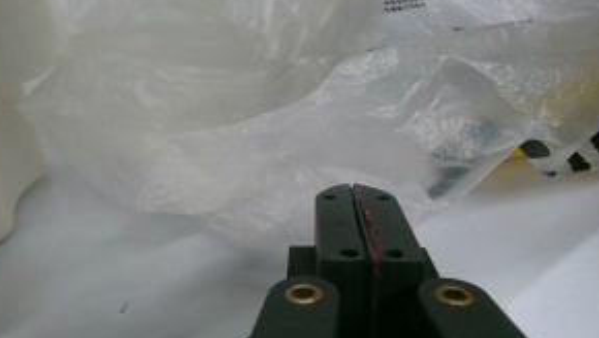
Q: Tell me how far into the scene the spot at pixel <246, 182> sits, measured from the camera. I need it in mm. Roughly is fine.
A: 167
Q: What's the distance to the spot at pixel <36, 291> from the camera position in mm? Roughly is fine.
A: 160
Q: Which is closer to the camera if you compare the spot at pixel <205, 190> and the spot at pixel <459, 299>?
A: spot at pixel <459, 299>
Q: How far off is the spot at pixel <422, 192> from whoever took this picture in mm? Roughly is fine.
A: 172
Q: So how far is the spot at pixel <205, 190> from the spot at pixel <36, 291> in mm? Roughly is fine.
A: 71
Q: Let me know whether the spot at pixel <69, 273> is farther from the camera than 200 millimeters.
A: No
Q: How far into the scene is the spot at pixel <368, 196>, counting from the camera in mm? Roughly is fine.
A: 113
